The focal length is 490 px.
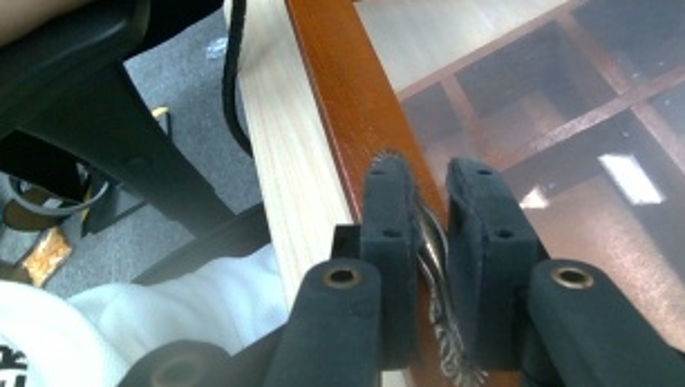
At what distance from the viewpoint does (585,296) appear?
6.6 centimetres

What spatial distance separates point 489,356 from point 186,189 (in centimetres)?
48.7

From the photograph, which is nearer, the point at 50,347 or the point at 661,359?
the point at 661,359

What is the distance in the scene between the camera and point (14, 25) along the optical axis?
35.7cm

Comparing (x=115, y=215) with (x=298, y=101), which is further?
(x=115, y=215)

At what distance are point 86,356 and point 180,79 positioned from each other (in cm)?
160.0

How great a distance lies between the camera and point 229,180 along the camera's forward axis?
1444mm

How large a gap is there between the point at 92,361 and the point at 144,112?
21.4 centimetres

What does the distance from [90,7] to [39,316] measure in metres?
0.217

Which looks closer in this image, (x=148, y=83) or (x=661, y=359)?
(x=661, y=359)

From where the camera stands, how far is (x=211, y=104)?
163.9 centimetres

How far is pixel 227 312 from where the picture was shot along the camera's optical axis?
1.272ft

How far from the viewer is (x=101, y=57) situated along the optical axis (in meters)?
0.352

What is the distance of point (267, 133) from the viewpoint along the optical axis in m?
0.364

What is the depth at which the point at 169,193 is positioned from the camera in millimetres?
524

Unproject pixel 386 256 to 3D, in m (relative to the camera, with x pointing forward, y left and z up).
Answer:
(0.081, -0.007, -0.010)

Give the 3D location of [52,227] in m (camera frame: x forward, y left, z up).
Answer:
(1.610, 0.905, -0.103)

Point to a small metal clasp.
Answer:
(446, 332)
